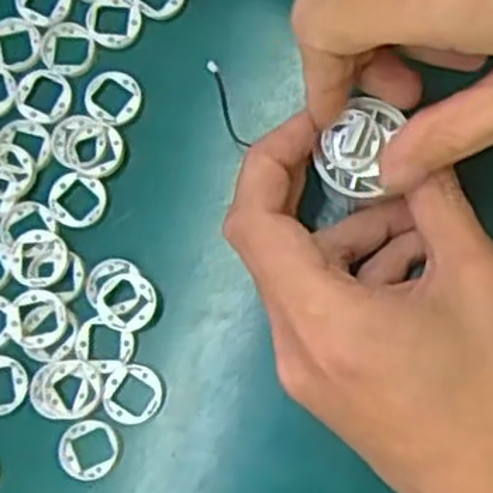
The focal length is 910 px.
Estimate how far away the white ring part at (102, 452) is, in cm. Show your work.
Edge pixels: (89, 419), (89, 483)
True span ~ 2.4 cm
Span in pixels = 483 - 419 = 64 px
Depth = focal length * true span / span in pixels = 910 * 2.4 / 64 = 34.1 cm
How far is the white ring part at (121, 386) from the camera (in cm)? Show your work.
Edge pixels: (132, 362), (132, 426)
True span ~ 2.4 cm
Span in pixels = 426 - 362 = 64 px
Depth = focal length * true span / span in pixels = 910 * 2.4 / 64 = 34.1 cm
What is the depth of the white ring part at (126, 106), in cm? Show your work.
Edge pixels: (83, 99), (142, 99)
True span ~ 2.3 cm
Span in pixels = 142 - 83 = 59 px
Depth = focal length * true span / span in pixels = 910 * 2.3 / 59 = 35.5 cm
